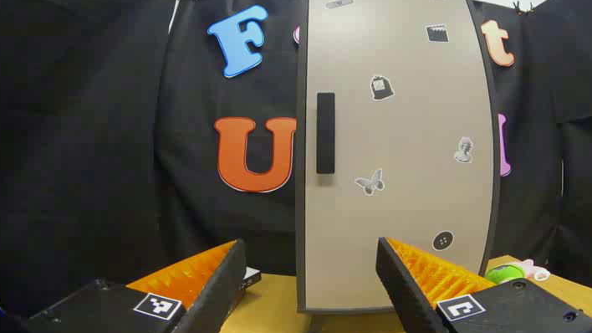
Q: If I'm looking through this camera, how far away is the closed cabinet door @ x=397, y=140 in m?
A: 0.417
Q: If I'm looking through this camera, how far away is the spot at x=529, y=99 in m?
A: 0.802
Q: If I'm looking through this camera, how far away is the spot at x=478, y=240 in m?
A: 0.399
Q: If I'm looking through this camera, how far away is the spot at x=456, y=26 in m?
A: 0.389
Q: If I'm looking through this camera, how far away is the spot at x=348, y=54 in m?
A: 0.425
